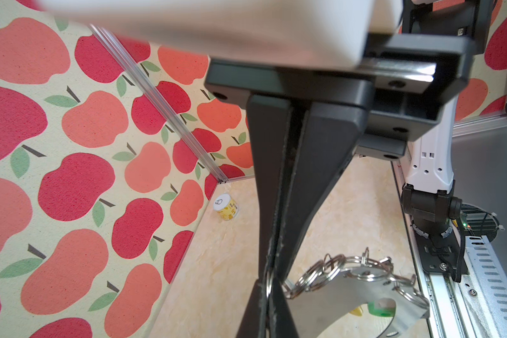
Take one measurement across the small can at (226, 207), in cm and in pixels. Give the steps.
True size ≈ 9.0 cm
Edges: (217, 198), (234, 216)
Size in pixels = √((234 − 217)² + (216 − 198)²) = 25 px
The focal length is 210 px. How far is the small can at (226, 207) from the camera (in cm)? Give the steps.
Depth = focal length × true size / size in pixels = 210 × 9.0 / 25 = 75.6 cm
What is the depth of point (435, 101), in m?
0.08
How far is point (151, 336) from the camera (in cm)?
62.2
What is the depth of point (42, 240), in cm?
51.0
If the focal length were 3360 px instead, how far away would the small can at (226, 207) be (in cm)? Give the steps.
Depth = focal length × true size / size in pixels = 3360 × 9.0 / 25 = 1209.6 cm
